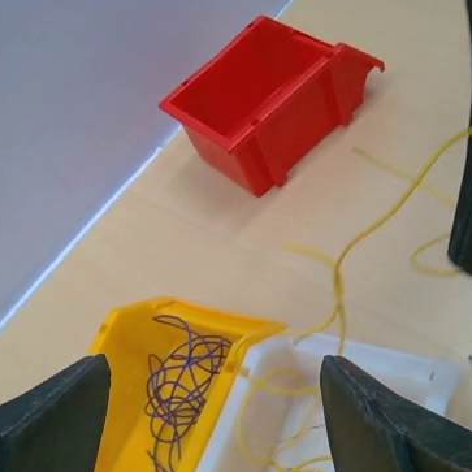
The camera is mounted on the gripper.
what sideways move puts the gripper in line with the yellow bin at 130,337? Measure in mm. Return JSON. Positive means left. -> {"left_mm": 74}
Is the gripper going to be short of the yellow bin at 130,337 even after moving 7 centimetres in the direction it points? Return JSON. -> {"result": true}
